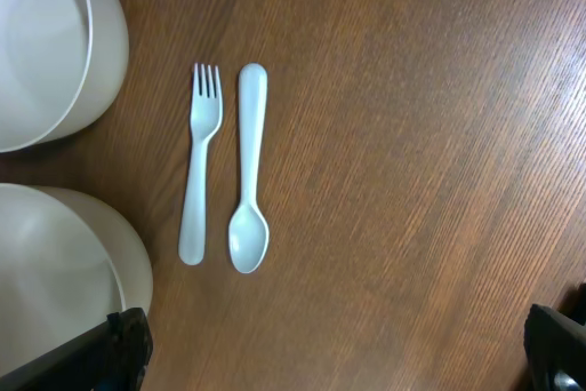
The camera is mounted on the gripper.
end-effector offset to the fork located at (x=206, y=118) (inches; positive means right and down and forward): -3.8, -0.2, +8.5
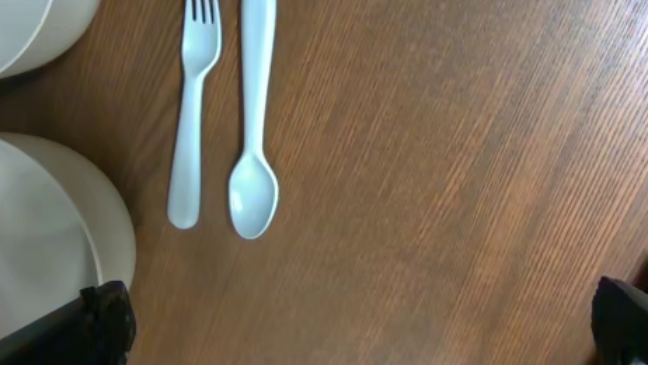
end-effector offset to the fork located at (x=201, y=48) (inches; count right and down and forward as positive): -3.8, -0.2, +8.5
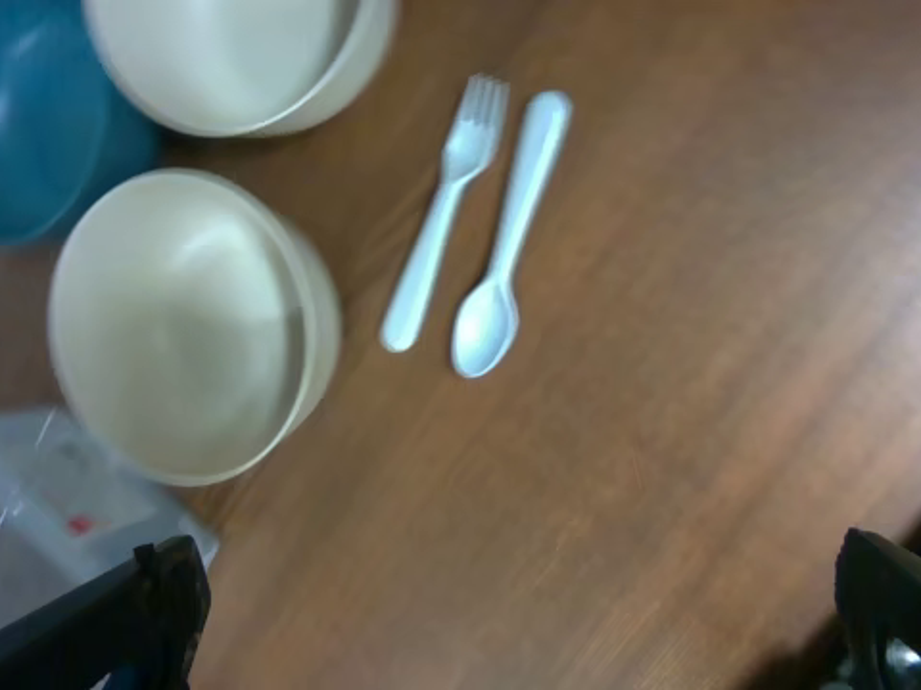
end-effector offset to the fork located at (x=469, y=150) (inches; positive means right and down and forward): -0.9, -1.0, +11.5
